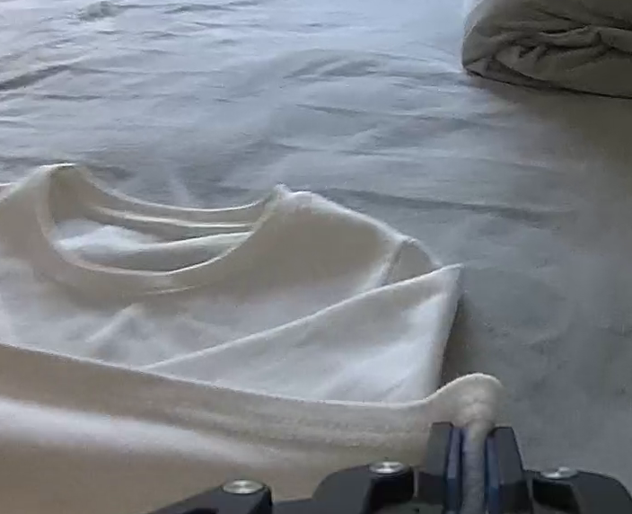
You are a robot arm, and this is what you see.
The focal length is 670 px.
Which is farther from the spot the photo was taken from, the point at <481, 146> or the point at <71, 31>? Reply in plain English.
Answer: Between the point at <481, 146> and the point at <71, 31>, the object deeper in the scene is the point at <71, 31>.
Please compare the point at <241, 3> and the point at <113, 180> and say which is nearer to the camera. Reply in plain English.
Answer: Depth-wise, of the point at <241, 3> and the point at <113, 180>, the nearer is the point at <113, 180>.
Could you tell me how far apart the point at <557, 332> and the point at <108, 81> really are? Reply in plain English.
Answer: As the crow flies, the point at <557, 332> to the point at <108, 81> is 17.2 inches.
What is the depth value of the point at <4, 163>? Reply in plain English.
Answer: Looking through the camera, the point at <4, 163> is about 16.8 inches away.
